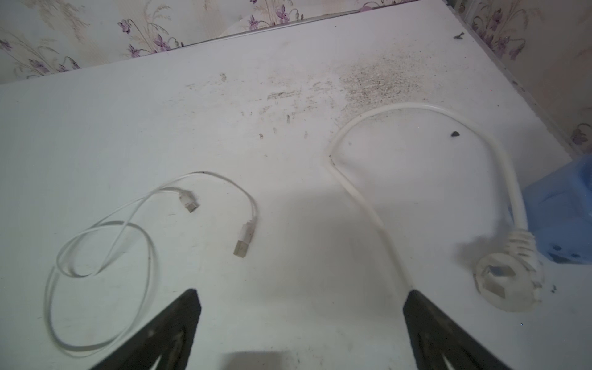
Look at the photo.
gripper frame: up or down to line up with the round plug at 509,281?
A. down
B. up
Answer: A
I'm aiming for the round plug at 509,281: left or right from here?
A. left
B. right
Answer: B
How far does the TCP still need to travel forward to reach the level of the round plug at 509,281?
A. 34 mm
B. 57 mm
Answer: A
